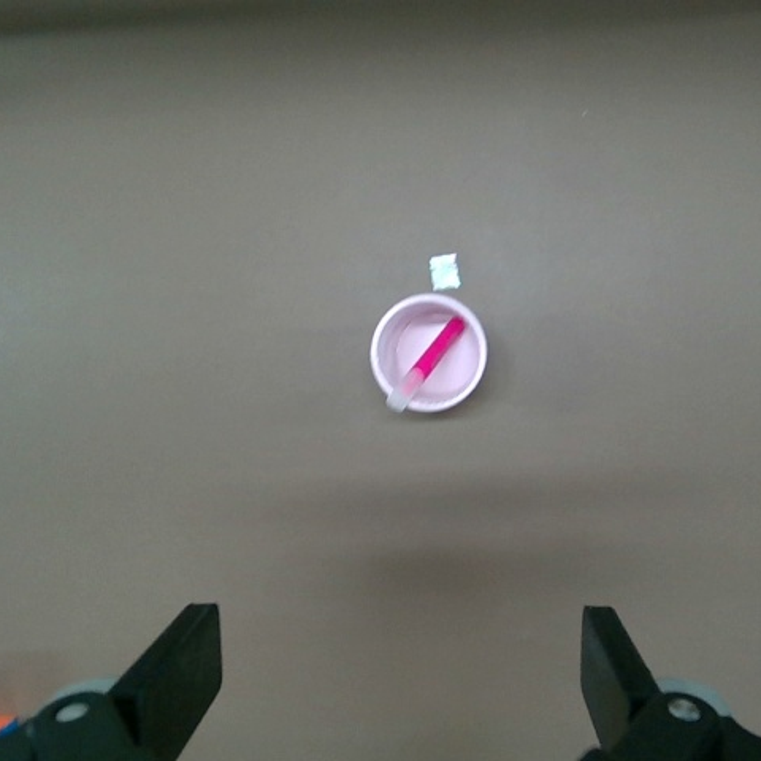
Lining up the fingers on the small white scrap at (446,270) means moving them 0.5 inches right and 5.3 inches up.
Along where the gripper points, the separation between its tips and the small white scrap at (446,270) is 16.4 inches.
